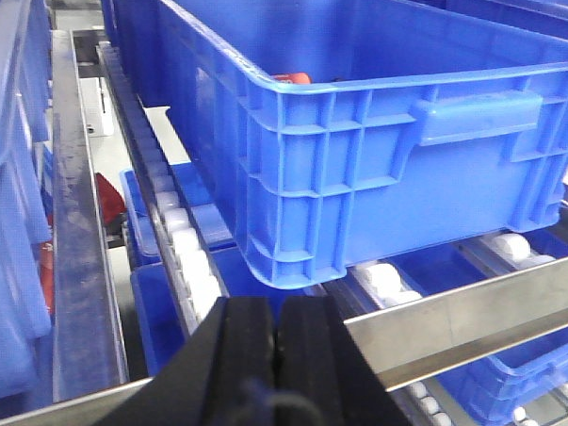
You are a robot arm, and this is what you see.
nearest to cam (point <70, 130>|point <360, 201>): Point <360, 201>.
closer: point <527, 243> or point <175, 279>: Point <175, 279>.
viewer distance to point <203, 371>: 8 centimetres.
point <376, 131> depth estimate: 32 centimetres.
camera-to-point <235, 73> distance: 32 centimetres.
